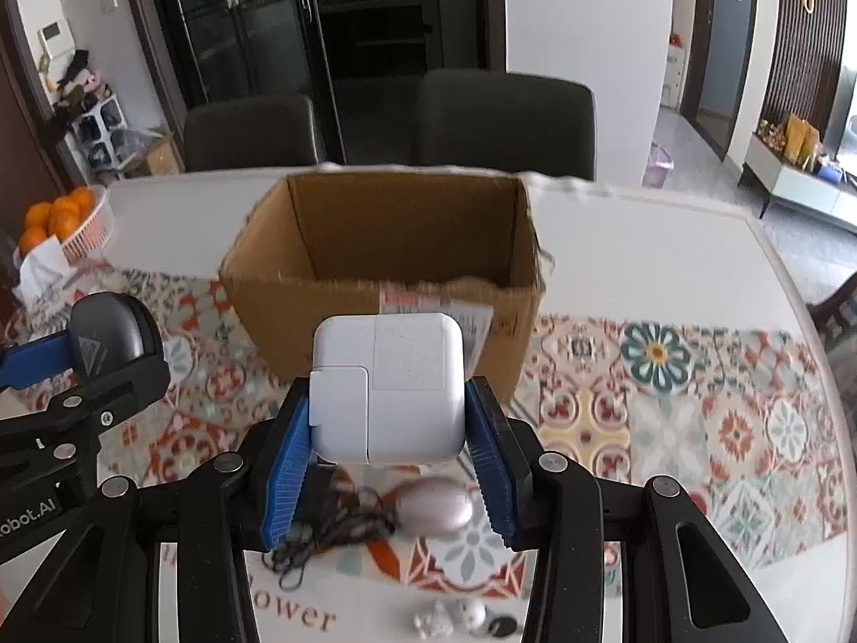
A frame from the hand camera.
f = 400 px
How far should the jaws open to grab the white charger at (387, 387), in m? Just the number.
0.043
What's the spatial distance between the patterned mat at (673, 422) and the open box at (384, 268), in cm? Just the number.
35.1
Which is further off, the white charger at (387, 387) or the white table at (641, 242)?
white table
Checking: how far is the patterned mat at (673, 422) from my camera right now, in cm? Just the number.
29.7
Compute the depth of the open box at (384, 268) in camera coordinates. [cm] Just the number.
43.8
